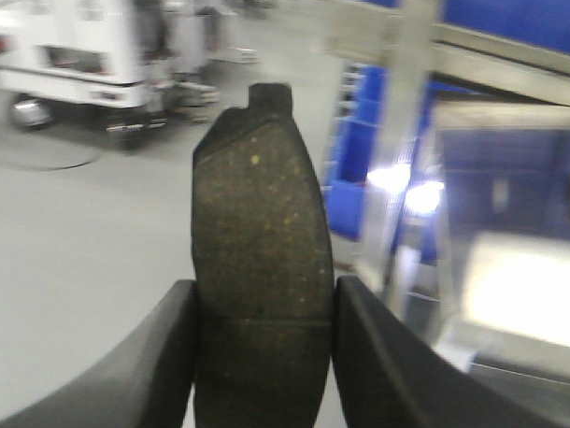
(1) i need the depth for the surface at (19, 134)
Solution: Approximately 221 centimetres.
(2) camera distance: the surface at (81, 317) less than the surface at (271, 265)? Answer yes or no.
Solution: No
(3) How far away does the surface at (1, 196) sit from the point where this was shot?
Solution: It's roughly 183 centimetres from the lens.
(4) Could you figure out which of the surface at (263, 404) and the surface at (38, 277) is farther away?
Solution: the surface at (38, 277)
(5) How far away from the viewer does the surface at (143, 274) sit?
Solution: The surface at (143, 274) sits about 153 centimetres away.
